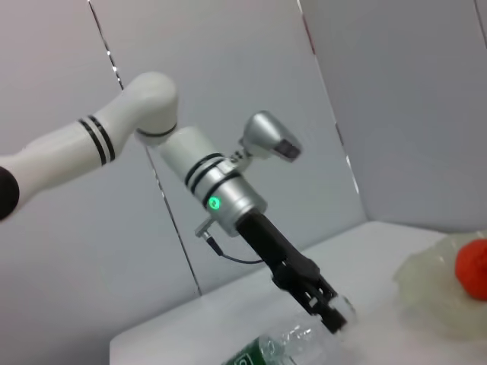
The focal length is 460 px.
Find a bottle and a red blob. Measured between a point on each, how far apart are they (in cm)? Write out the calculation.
Bottle: pixel (300, 341), depth ≈ 51.2 cm
Red blob: pixel (470, 265), depth ≈ 54.9 cm
Difference in the image plane ≈ 21.9 cm
Depth difference = 54.9 - 51.2 = 3.7 cm
Straight-line distance = sqrt(difference in the image plane^2 + depth difference^2) = sqrt(21.9^2 + 3.7^2) = 22.2 cm
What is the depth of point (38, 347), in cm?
85.0
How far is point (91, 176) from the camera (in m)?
0.857
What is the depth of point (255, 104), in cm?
94.4
